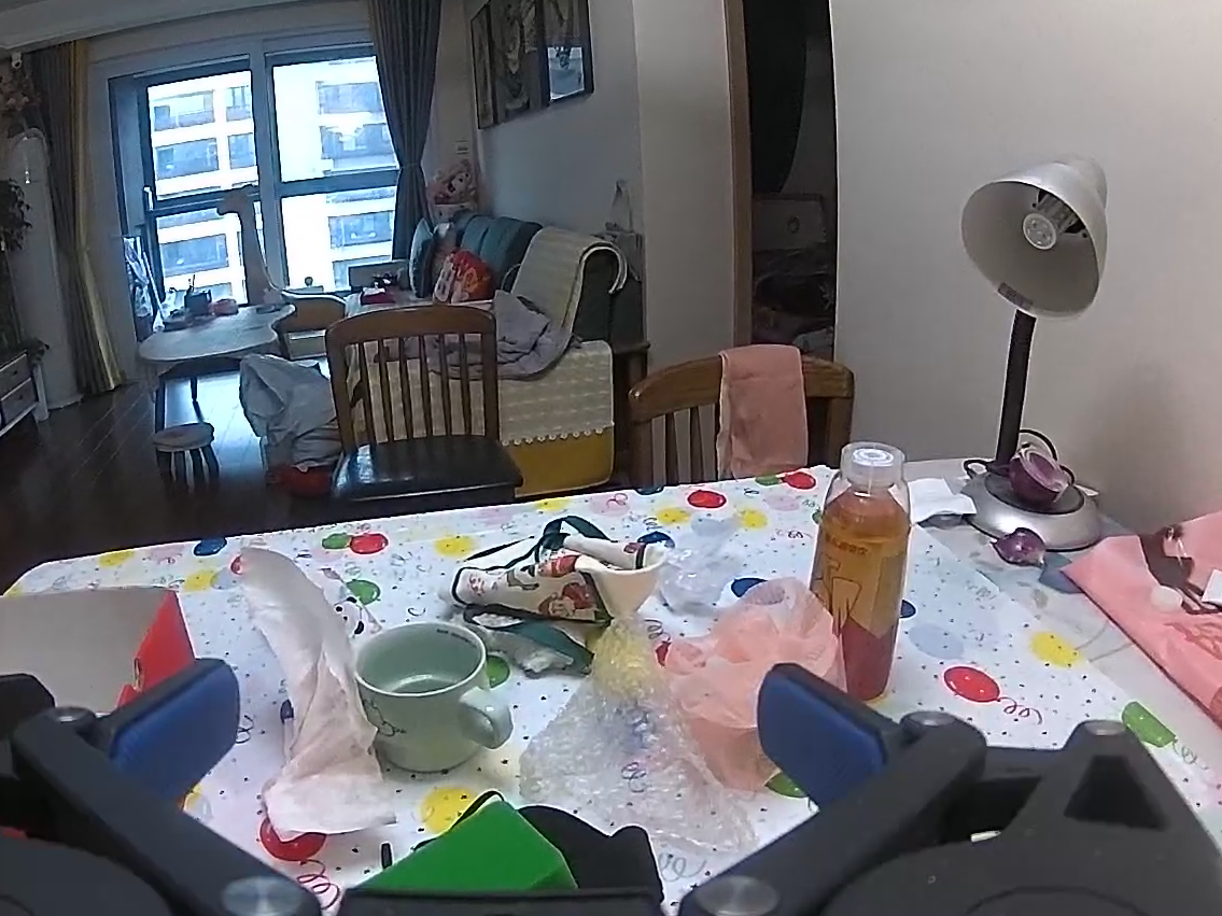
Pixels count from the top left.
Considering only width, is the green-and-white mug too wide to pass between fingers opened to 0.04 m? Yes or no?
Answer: Yes
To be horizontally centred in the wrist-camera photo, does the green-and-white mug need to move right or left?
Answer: Right
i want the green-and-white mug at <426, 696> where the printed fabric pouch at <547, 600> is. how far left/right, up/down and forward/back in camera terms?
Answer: 0.079 m to the right, 0.038 m up, 0.141 m forward
